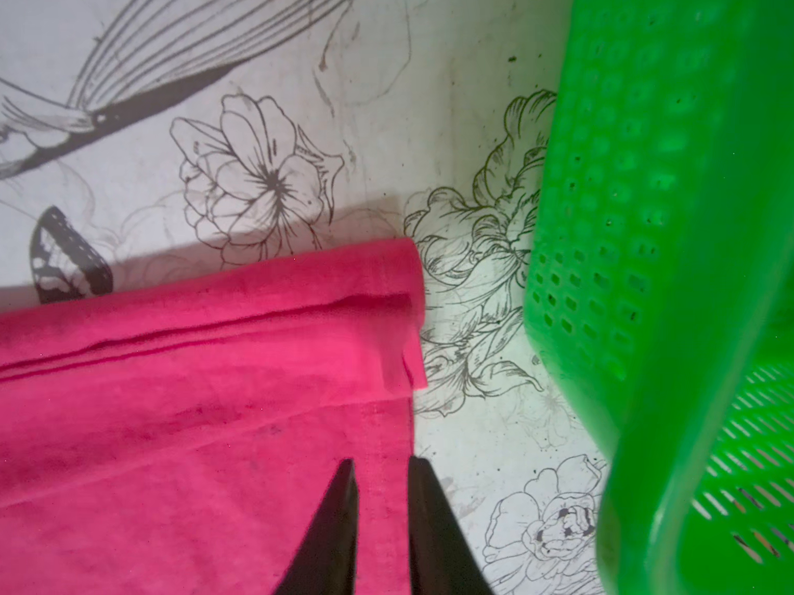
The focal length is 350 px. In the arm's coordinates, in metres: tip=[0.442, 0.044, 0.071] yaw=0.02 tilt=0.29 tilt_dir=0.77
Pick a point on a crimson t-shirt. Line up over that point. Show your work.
Crimson t-shirt: pixel (137, 433)
Where the gripper would land: (364, 390)
Gap right in the picture: about -0.083 m
Gap up in the picture: about -0.010 m
Picture right, in the arm's axes = (cos(yaw), sin(yaw)) = (cos(0.02), sin(0.02)) = (1.000, 0.020)
Picture up, in the arm's axes = (-sin(yaw), cos(yaw)) = (-0.020, 1.000)
Move = gap right * picture right + gap up * picture up = -0.083 * (1.000, 0.020) + (-0.010) * (-0.020, 1.000) = (-0.083, -0.012) m
New position = tip + move = (0.442, 0.044) + (-0.083, -0.012) = (0.359, 0.032) m
Length of the move = sqrt((-0.083)^2 + (-0.012)^2) = 0.084 m
Lined up before moving (within 0.02 m)? 0.084 >= 0.02, so no
